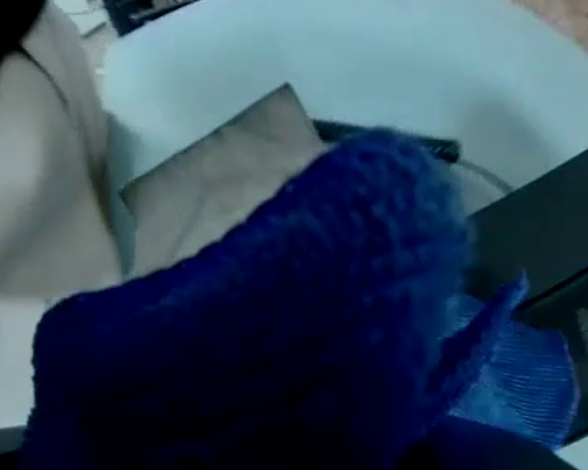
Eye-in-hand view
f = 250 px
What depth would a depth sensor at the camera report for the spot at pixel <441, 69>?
It's 19.2 cm away.
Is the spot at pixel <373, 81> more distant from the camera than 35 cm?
nope
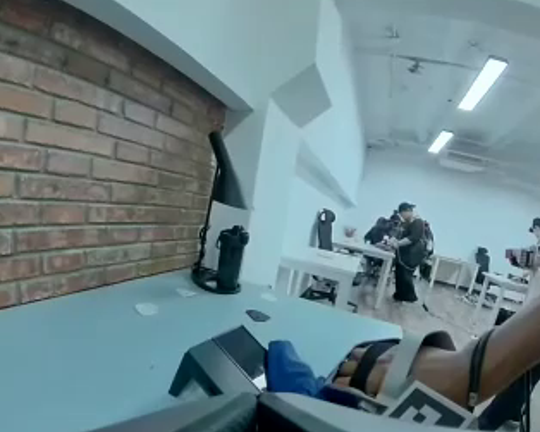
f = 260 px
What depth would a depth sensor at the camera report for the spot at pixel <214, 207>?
It's 98.2 cm away.
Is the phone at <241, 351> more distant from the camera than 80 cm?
nope
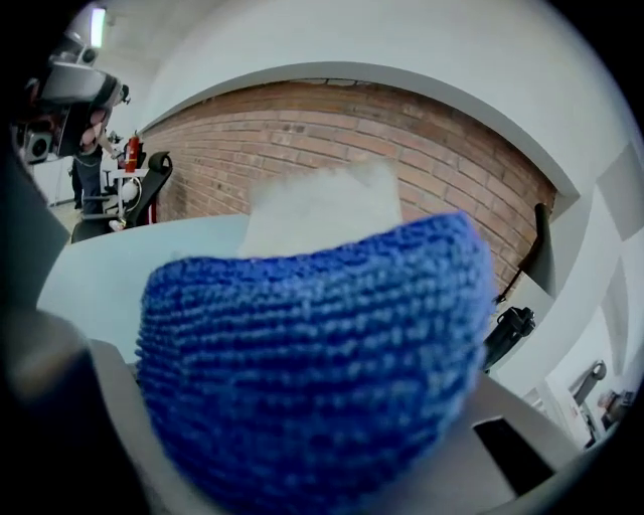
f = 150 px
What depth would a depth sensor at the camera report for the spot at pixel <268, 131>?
It's 57.0 cm away.
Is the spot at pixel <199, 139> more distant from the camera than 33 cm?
yep
